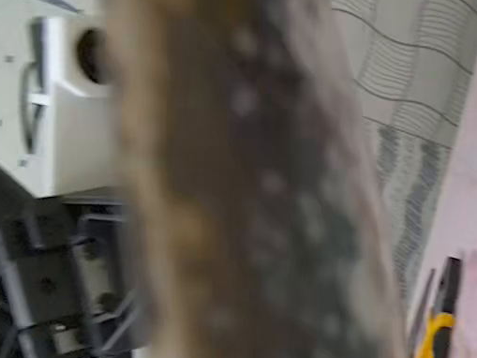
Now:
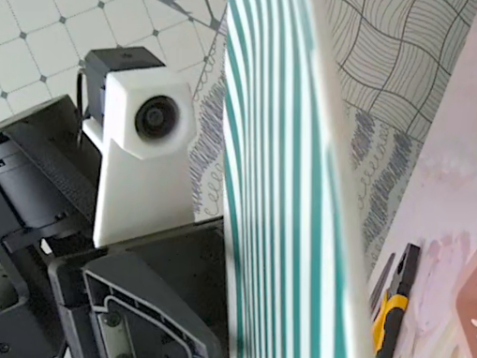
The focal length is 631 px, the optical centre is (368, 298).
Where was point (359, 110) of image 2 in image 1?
[380, 124]
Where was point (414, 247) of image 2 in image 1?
[454, 260]
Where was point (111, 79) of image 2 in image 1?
moved
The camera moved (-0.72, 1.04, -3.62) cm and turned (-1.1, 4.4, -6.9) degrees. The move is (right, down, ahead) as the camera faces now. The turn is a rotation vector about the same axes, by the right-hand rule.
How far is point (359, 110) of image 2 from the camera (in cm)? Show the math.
Match in image 1: (380, 124)
Lens distortion: small, but non-square pixels can throw off triangulation
Depth ≈ 76.0 cm
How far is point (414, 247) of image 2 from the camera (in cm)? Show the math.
Match in image 1: (454, 260)
Lens distortion: small
Corrected for the turn = (454, 260) rotated by (1.1, -4.4, 6.9) degrees = (410, 256)
Parallax in y = 256 - 247 = 9 px, too small to triangulate
Depth ≈ 66.5 cm
